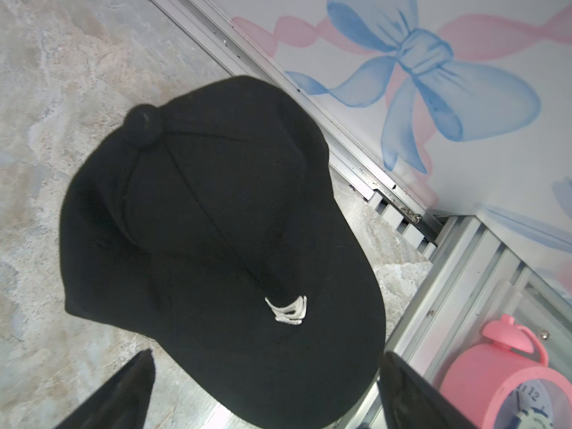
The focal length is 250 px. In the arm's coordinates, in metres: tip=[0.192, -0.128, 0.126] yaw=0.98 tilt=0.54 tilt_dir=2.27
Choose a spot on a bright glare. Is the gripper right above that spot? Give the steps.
Bright glare: pixel (217, 419)
Going straight down, the gripper lands at: (248, 295)
Offset right in the image ≈ -0.023 m
Offset up in the image ≈ -0.094 m
Image right, in the arm's axes = (cos(yaw), sin(yaw)) = (cos(0.98), sin(0.98)) = (0.557, 0.830)
Image up, in the arm's axes = (-sin(yaw), cos(yaw)) = (-0.830, 0.557)
Move = offset right * image right + offset up * image up = -0.023 * (0.557, 0.830) + (-0.094) * (-0.830, 0.557) = (0.065, -0.071) m
Target = tip + move = (0.192, -0.128) + (0.065, -0.071) = (0.257, -0.199) m
Distance to move = sqrt(0.065^2 + (-0.071)^2) = 0.096 m
Lined up (within 0.02 m)? 0.096 >= 0.02, so no
